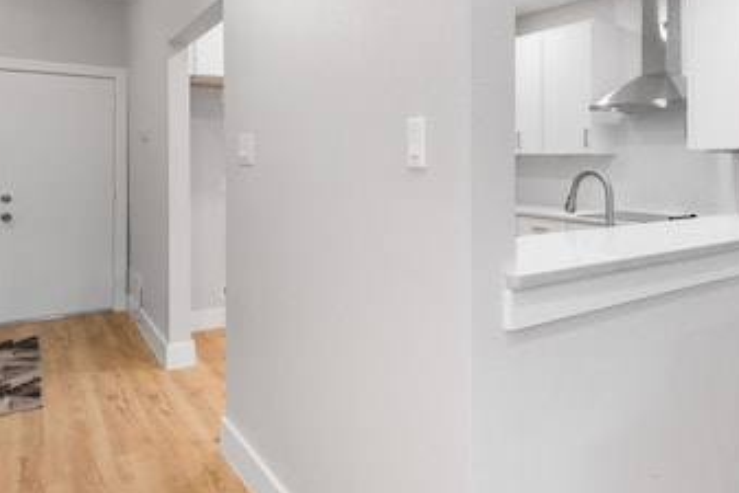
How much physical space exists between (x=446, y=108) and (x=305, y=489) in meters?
1.39

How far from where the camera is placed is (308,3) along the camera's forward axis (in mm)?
1821

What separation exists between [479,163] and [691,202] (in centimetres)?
326

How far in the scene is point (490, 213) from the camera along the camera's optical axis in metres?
1.20

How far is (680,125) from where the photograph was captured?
3.74m

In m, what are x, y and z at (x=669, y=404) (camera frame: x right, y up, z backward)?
(0.80, -0.41, -1.55)

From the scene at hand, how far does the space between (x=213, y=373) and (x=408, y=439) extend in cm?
259

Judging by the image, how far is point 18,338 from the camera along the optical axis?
185 inches

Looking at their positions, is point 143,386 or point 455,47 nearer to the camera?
point 455,47

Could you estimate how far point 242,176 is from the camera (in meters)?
2.49

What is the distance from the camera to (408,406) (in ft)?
4.74

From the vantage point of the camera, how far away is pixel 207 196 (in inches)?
188

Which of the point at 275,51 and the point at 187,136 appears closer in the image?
the point at 275,51

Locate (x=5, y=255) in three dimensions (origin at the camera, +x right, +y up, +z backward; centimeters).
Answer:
(-270, -1, -503)

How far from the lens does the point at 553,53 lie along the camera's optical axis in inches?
164

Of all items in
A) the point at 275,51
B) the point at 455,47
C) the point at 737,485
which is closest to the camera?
the point at 455,47

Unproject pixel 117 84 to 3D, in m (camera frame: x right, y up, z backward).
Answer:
(-2.04, 1.38, -5.12)

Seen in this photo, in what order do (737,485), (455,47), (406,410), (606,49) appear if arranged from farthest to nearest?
(606,49) → (737,485) → (406,410) → (455,47)

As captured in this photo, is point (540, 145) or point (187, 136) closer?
point (187, 136)

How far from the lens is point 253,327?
96.7 inches

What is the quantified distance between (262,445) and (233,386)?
1.23 ft

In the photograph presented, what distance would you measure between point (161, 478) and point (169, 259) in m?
1.47

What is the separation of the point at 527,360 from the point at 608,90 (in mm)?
3363
